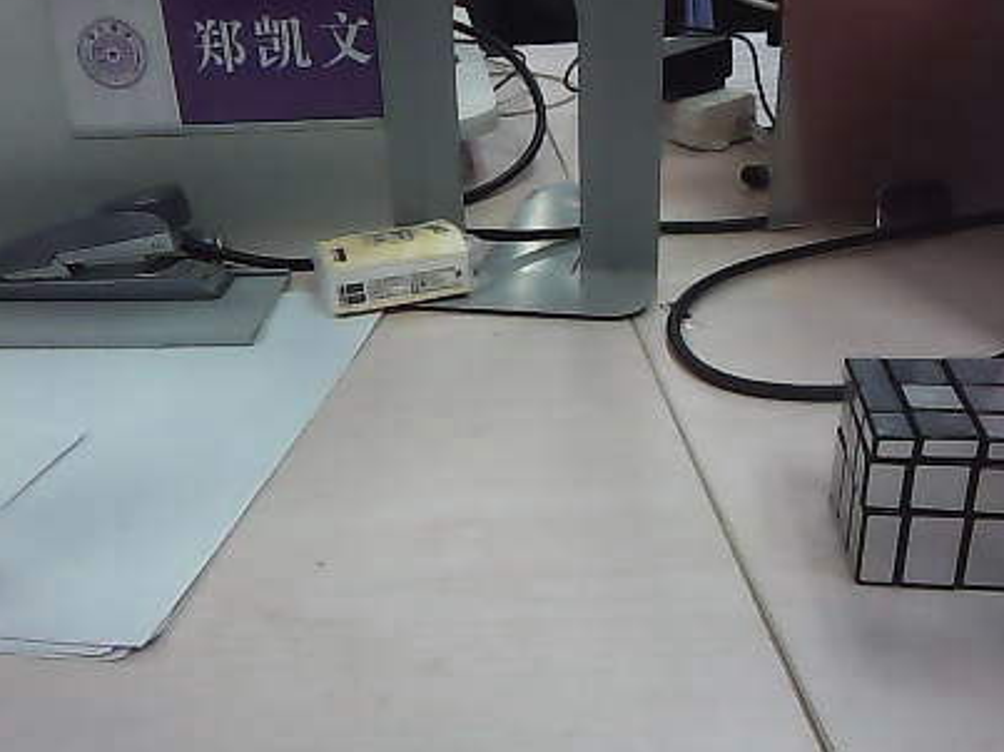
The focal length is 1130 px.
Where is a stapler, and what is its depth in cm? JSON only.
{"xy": [118, 250], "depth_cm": 62.0}
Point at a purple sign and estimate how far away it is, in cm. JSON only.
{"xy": [272, 43], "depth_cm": 60.9}
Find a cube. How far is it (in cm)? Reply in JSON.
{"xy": [947, 446], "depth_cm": 35.3}
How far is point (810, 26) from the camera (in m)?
0.628
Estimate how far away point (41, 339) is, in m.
0.587
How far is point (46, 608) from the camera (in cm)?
39.0
